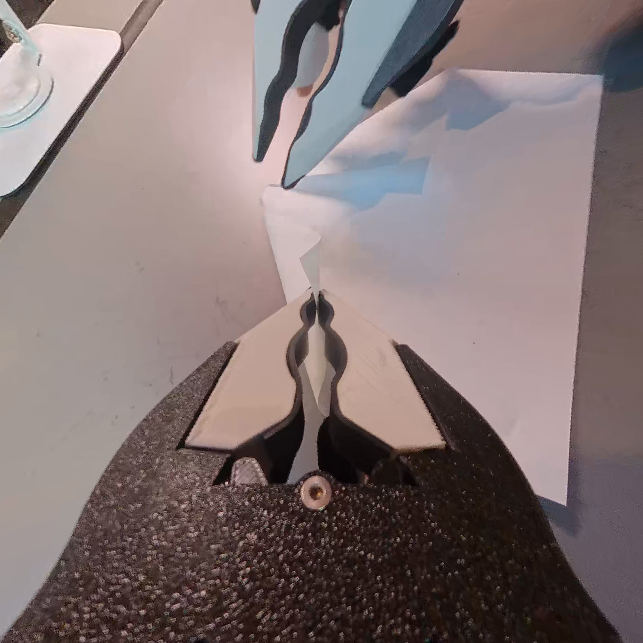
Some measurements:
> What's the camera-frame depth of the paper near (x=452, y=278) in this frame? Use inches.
about 6.8 in
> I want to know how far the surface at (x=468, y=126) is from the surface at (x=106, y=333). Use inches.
about 12.3 in
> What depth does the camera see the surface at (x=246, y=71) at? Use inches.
about 10.1 in
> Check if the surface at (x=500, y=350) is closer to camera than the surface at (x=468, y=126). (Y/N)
Y
